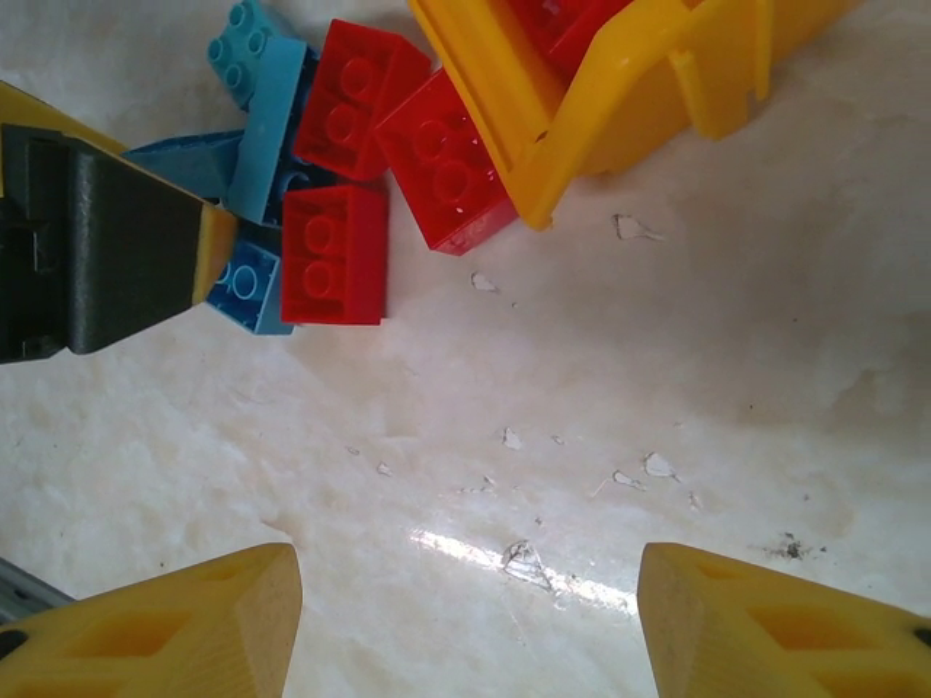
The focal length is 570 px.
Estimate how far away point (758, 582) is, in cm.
7.5
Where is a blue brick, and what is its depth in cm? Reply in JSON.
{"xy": [248, 291], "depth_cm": 21.9}
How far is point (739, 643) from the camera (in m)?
0.062
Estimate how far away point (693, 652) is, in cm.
7.4
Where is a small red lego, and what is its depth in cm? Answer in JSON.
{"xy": [431, 144], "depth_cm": 18.1}
